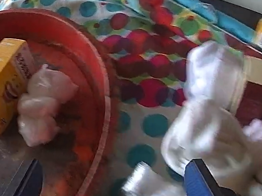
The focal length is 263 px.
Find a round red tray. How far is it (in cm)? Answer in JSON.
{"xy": [101, 70], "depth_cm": 22.8}
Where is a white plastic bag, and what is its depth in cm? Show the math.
Pixel: (41, 109)
Endpoints: (25, 143), (60, 71)
Span in pixels = sqrt((60 - 25)^2 + (143 - 71)^2) = 80 px
Actual span: about 7.3 cm
Distance = focal length * actual span / span in pixels = 263 * 7.3 / 80 = 24.0 cm
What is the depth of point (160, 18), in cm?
29.8
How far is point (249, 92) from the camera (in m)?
0.178
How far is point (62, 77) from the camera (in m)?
0.238
